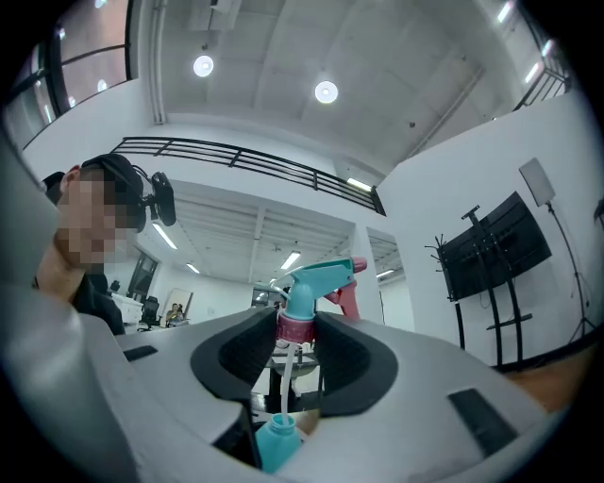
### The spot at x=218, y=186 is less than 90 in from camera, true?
Yes

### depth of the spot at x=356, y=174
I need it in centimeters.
Roughly 410.3 cm

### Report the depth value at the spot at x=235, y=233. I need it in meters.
Roughly 2.859 m

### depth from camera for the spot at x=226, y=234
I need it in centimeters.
Roughly 289.8 cm

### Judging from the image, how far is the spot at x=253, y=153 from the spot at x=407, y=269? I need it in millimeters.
Roughly 3341 mm

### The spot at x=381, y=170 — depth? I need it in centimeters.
Roughly 354.7 cm

